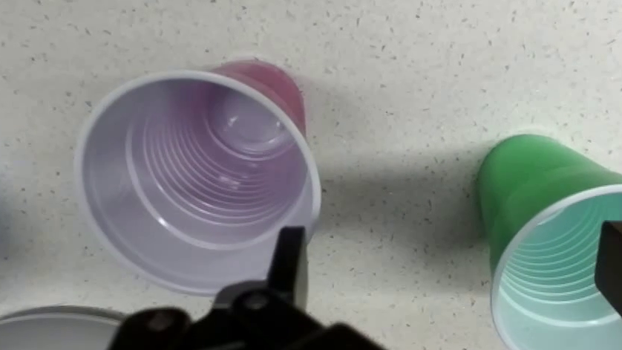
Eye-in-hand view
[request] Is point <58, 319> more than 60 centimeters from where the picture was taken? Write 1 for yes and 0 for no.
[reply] 0
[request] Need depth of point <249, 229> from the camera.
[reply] around 24.3 centimeters
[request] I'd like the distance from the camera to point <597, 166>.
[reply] around 23.7 centimeters
